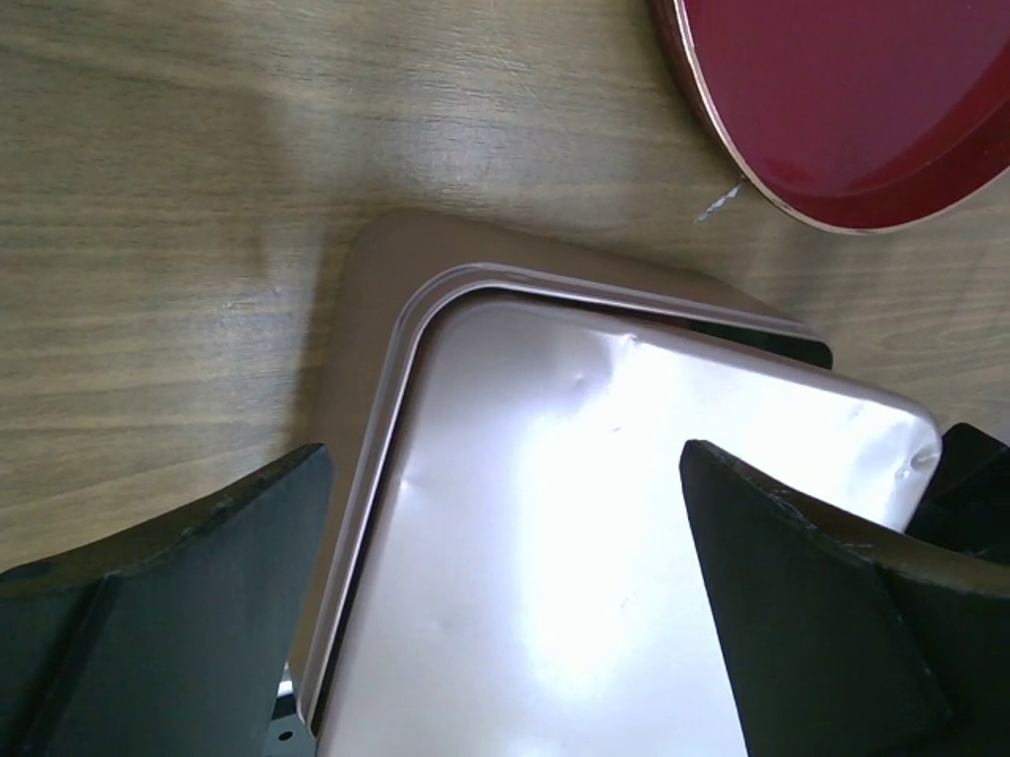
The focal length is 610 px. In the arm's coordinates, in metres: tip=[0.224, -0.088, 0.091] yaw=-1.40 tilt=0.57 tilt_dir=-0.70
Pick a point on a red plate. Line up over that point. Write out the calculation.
Red plate: at (860, 111)
Where the gripper would land: (402, 322)
Gap right in the picture ~ 0.208 m
Gap up in the picture ~ 0.057 m
Picture right, in the arm's axes = (cos(yaw), sin(yaw)) = (cos(-1.40), sin(-1.40)) = (0.170, -0.985)
Picture up, in the arm's axes = (-sin(yaw), cos(yaw)) = (0.985, 0.170)
Move = gap right * picture right + gap up * picture up = 0.208 * (0.170, -0.985) + 0.057 * (0.985, 0.170) = (0.092, -0.195) m
New position = tip + move = (0.224, -0.088) + (0.092, -0.195) = (0.316, -0.283) m
Length of the move = sqrt(0.092**2 + (-0.195)**2) = 0.216 m
Lined up already (within 0.02 m)? 0.216 >= 0.02, so no
